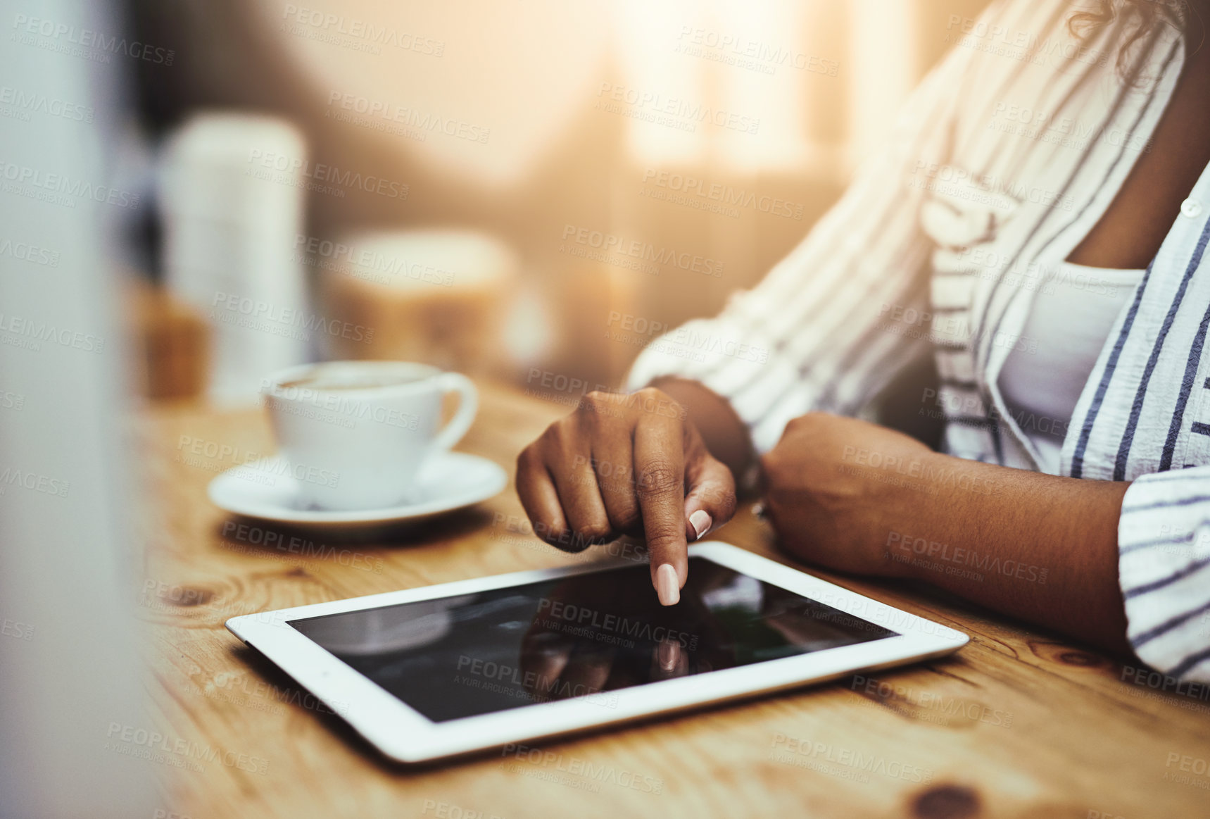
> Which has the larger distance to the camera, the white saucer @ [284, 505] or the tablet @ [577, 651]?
white saucer
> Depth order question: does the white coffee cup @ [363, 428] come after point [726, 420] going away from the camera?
Nope.
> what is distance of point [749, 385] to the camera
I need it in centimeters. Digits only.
73.7
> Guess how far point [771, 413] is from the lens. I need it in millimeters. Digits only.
733
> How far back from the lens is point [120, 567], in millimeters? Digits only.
315
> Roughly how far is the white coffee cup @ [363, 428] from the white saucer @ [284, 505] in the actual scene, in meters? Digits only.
0.073
